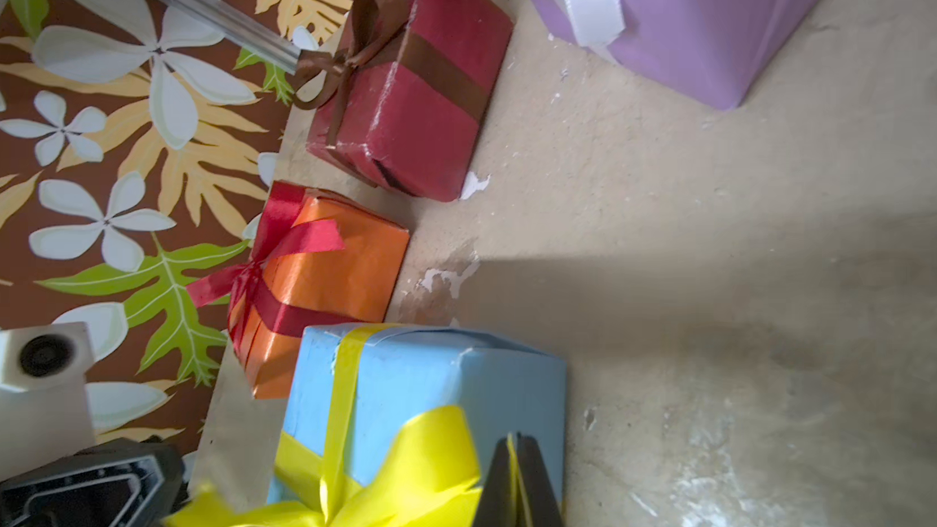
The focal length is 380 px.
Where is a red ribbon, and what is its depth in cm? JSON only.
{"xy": [284, 238], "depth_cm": 27.4}
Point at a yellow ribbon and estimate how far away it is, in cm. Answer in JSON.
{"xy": [329, 525], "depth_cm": 15.0}
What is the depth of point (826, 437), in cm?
12.3
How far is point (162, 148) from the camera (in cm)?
62.1
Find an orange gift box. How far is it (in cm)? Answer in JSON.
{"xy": [318, 273], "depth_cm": 26.9}
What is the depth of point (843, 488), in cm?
11.7
